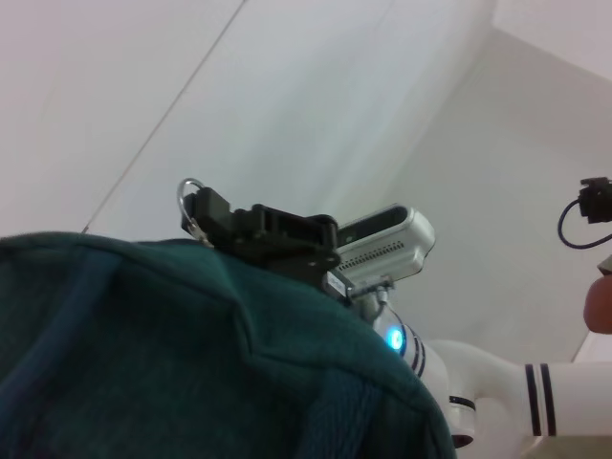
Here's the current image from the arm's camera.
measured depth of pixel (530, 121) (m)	1.65
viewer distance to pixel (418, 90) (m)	1.39
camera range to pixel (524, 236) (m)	1.59
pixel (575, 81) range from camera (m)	1.65
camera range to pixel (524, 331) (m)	1.55
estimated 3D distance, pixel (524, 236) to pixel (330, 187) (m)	0.69
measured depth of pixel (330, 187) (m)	1.19
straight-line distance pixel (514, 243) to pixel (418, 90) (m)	0.52
